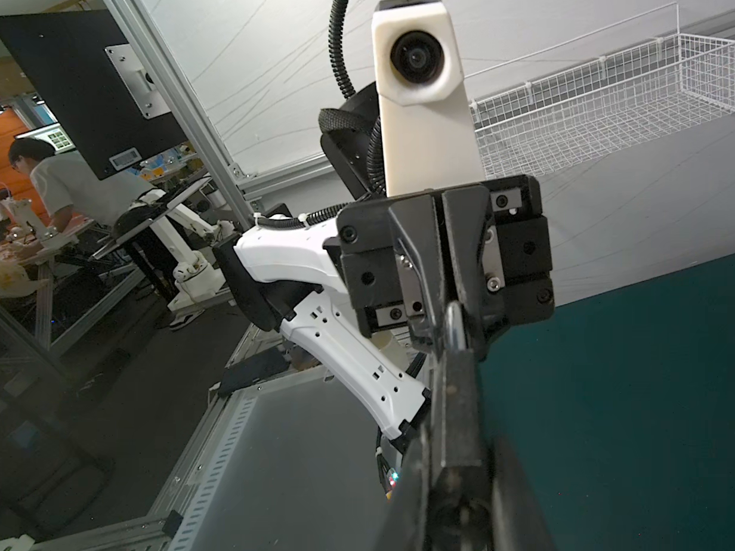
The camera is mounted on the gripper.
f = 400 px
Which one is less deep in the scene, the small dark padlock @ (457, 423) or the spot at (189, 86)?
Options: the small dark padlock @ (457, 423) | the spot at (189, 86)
the small dark padlock @ (457, 423)
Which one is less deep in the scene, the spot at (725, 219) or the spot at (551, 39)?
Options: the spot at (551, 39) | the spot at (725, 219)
the spot at (551, 39)
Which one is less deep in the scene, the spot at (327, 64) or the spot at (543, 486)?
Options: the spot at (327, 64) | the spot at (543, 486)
the spot at (543, 486)
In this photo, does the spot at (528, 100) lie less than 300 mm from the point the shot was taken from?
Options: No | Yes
No
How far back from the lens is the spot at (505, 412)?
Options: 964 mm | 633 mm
633 mm
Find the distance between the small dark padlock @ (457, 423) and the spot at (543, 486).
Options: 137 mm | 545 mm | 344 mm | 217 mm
545 mm
